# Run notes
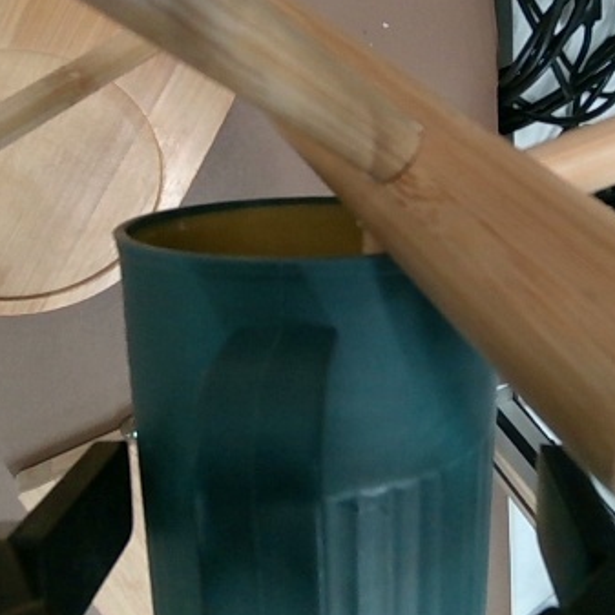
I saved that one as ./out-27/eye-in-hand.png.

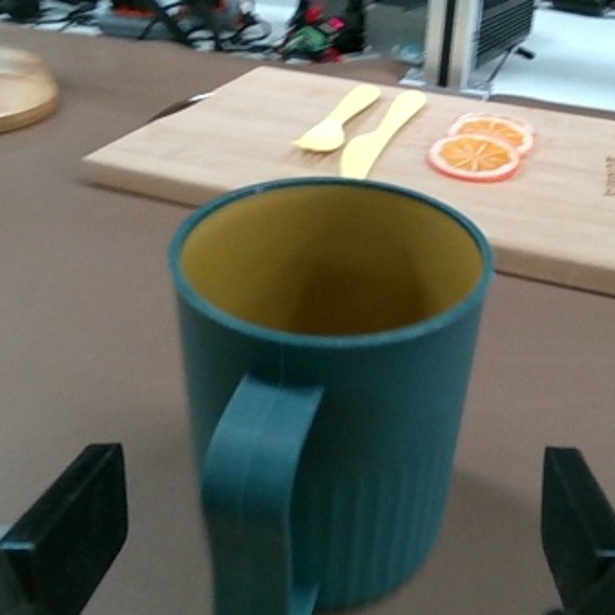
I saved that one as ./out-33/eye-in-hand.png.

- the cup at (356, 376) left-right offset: 0.2 inches to the right.
